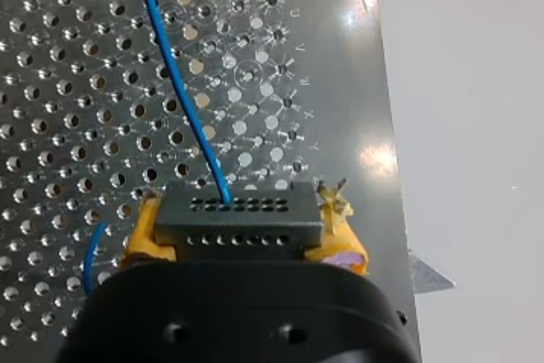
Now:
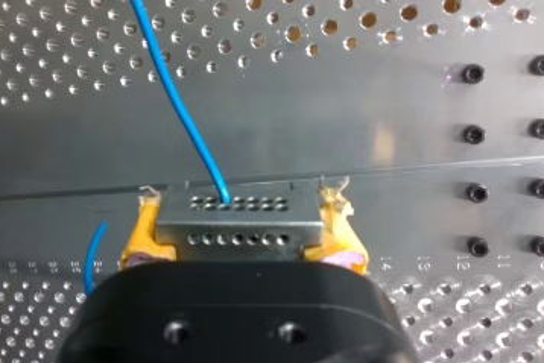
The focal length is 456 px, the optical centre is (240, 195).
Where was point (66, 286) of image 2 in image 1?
out of view
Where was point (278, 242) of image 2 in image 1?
moved
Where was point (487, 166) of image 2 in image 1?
out of view
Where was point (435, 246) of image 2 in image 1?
out of view
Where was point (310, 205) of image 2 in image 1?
moved
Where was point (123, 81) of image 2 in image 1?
out of view
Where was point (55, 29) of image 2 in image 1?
out of view
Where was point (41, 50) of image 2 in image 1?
out of view
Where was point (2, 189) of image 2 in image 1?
out of view
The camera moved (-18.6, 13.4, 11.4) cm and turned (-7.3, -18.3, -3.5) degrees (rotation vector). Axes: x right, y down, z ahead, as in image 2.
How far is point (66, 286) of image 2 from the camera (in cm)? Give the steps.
Same point in image 1: out of view, so can't triangulate
Estimated depth ~ 35.0 cm
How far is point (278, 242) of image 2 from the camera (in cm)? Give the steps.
Same point in image 1: it moved, so can't triangulate
Estimated depth ~ 12.2 cm
